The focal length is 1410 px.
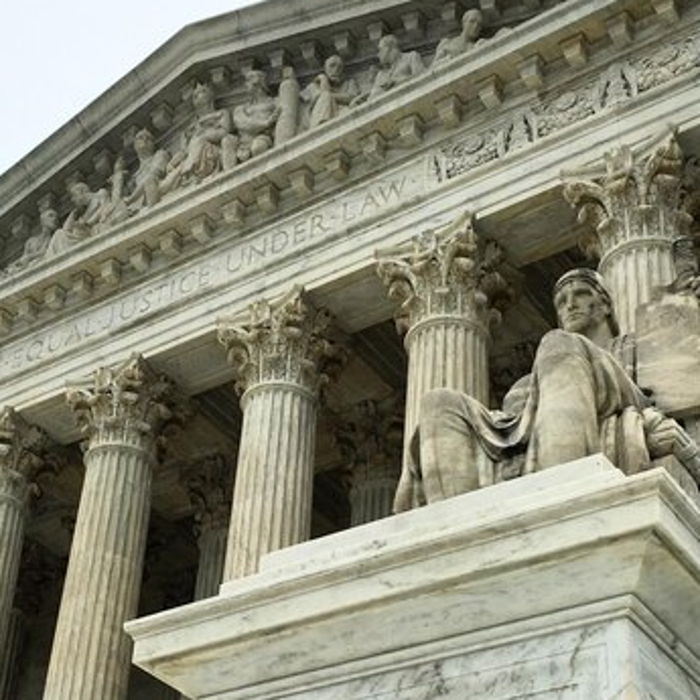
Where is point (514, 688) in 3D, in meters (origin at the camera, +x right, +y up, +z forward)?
(0.55, -1.13, 4.69)

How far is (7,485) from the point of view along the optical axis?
21439mm

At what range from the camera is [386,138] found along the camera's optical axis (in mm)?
19236

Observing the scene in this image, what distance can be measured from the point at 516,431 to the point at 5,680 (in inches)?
824

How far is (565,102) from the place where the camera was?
17.9m

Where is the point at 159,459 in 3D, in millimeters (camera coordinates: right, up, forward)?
(-2857, -1640, 20967)

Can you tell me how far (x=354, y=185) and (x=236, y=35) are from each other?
4.46 meters

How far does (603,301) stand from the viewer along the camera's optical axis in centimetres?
800

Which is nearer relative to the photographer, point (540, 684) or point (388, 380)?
point (540, 684)

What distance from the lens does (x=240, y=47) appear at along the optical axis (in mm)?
22428

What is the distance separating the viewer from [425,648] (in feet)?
16.4

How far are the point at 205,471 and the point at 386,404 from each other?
3.56 meters

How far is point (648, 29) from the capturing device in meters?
17.4

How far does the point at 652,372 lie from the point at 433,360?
9568mm

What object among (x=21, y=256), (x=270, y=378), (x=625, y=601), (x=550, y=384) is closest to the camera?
(x=625, y=601)

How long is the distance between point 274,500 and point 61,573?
10.2m

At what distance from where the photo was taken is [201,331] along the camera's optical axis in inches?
785

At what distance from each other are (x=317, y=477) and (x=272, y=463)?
608cm

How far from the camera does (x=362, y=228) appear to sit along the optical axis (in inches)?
743

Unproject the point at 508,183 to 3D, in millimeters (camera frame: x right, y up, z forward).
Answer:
(1956, 2055, 17653)

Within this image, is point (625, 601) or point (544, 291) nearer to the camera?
point (625, 601)

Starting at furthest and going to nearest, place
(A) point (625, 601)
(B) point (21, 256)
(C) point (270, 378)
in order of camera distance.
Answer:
(B) point (21, 256), (C) point (270, 378), (A) point (625, 601)

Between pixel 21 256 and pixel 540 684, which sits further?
pixel 21 256
